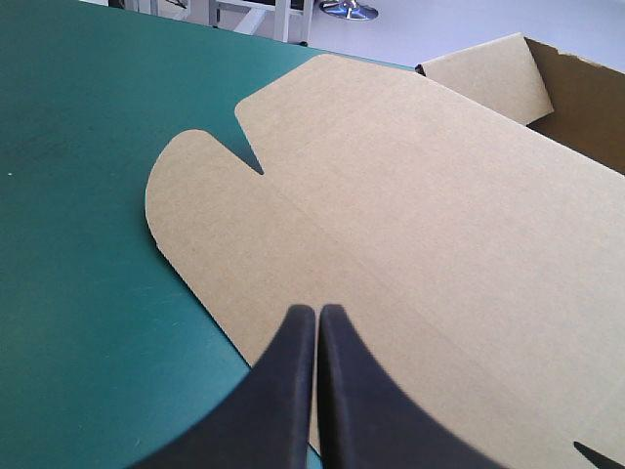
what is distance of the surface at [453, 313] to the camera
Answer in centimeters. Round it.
Relative to the camera, the surface at [453, 313] sits at a depth of 31 cm.
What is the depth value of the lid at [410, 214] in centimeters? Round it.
The camera is separated from the lid at [410, 214] by 36 cm.
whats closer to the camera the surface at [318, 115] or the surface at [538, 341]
Between the surface at [318, 115] and the surface at [538, 341], the one that comes first in depth is the surface at [538, 341].
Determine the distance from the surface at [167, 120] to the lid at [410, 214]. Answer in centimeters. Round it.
A straight line from the surface at [167, 120] to the lid at [410, 214] would be 30 cm long.
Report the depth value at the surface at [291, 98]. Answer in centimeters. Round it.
Relative to the camera, the surface at [291, 98] sits at a depth of 46 cm.
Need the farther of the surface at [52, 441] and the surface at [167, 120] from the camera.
Of the two, the surface at [52, 441] and the surface at [167, 120], the farther is the surface at [167, 120].
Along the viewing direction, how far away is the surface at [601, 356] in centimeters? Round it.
Looking through the camera, the surface at [601, 356] is about 28 cm away.
